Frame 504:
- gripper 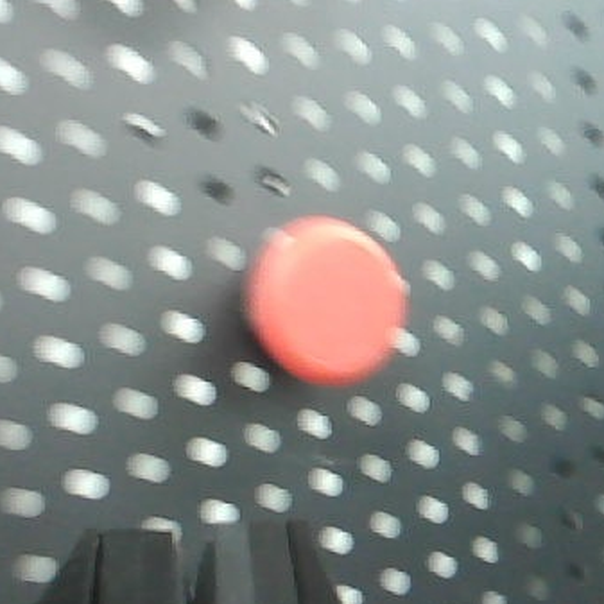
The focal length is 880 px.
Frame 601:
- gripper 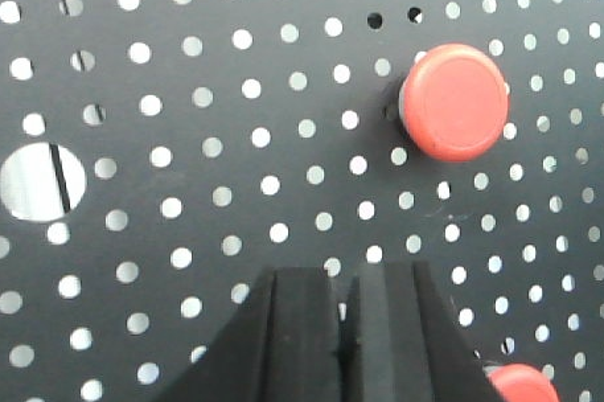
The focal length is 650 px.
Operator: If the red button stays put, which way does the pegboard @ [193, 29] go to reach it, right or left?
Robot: Right
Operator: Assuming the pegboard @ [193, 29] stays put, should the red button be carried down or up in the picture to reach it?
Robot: Up
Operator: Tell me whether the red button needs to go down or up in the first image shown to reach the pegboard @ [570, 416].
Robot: Down
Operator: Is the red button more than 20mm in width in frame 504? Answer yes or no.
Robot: Yes
